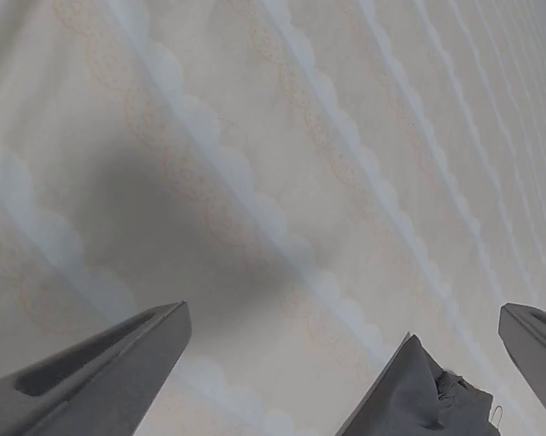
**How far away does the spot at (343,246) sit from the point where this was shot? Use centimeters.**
20.2 centimeters

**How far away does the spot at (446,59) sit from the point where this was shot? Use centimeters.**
26.5 centimeters

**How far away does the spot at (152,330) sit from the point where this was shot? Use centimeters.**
8.5 centimeters

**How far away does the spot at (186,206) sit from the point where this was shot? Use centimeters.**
14.9 centimeters

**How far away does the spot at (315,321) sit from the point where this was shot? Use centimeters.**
19.2 centimeters

